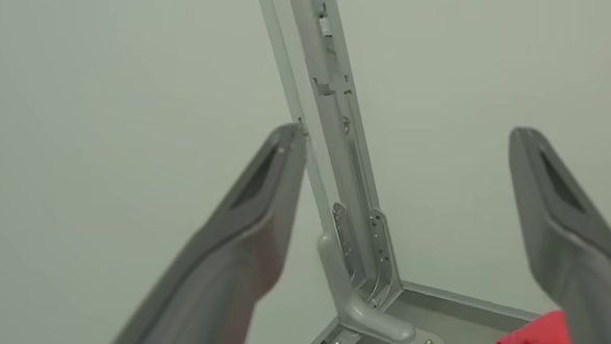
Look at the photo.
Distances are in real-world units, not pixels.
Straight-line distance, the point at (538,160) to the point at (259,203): 5.1 centimetres.
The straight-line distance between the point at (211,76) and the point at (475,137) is 40.5 centimetres.
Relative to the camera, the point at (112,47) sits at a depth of 63.9 centimetres.
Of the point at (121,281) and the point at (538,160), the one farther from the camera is the point at (121,281).
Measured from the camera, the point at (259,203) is 8.6 centimetres away.
